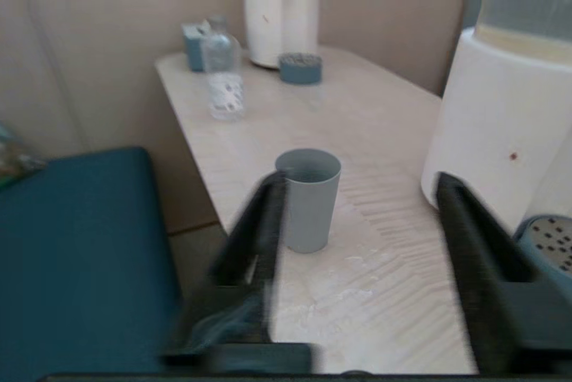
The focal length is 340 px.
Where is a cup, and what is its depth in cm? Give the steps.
Pixel: (312, 167)
Edge pixels: (306, 148), (318, 250)
Size in the image = √((318 − 306)² + (250 − 148)²) = 103 px
Actual size ≈ 12.5 cm
Distance from the camera = focal length × actual size ÷ size in the image = 340 × 12.5 ÷ 103 = 41.3 cm
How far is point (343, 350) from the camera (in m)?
0.323
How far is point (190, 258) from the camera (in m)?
1.302
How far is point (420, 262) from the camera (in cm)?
43.0
